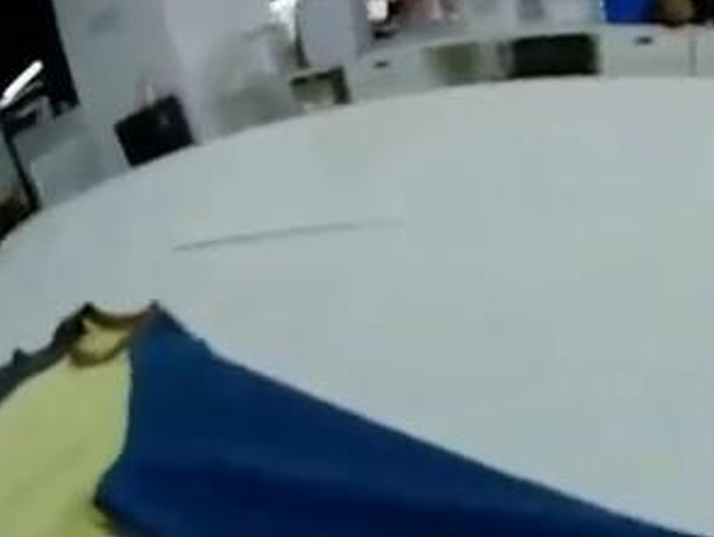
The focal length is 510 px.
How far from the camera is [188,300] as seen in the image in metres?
0.474

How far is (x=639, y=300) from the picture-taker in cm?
27.3

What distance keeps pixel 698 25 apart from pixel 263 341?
2.265 m

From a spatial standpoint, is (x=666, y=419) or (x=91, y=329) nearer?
(x=666, y=419)

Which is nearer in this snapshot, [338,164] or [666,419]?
[666,419]

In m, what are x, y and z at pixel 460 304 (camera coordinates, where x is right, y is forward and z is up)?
(0.066, 0.323, -0.023)

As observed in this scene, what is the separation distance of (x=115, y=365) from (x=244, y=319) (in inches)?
5.12

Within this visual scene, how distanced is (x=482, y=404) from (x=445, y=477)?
49mm

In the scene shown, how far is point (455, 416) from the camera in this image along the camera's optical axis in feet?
0.792

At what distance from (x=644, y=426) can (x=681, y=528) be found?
0.057 metres

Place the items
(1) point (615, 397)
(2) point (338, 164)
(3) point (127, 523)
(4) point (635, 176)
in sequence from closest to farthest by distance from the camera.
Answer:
(1) point (615, 397) → (3) point (127, 523) → (4) point (635, 176) → (2) point (338, 164)

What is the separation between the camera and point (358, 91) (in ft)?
8.127

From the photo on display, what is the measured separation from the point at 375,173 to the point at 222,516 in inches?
18.09

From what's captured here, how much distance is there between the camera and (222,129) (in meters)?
3.065

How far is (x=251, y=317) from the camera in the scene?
40.0 centimetres

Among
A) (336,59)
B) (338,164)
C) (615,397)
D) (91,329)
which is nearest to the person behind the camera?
(615,397)

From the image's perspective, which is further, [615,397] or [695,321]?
[695,321]

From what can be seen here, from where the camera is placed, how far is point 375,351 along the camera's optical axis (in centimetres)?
30.9

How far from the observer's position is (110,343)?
445 mm

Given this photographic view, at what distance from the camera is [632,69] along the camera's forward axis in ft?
6.117

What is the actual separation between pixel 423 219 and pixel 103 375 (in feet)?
1.024

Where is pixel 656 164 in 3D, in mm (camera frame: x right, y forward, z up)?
(286, 445, 117)

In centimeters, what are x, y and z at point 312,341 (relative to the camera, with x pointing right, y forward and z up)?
(-3.0, 34.1, -4.7)
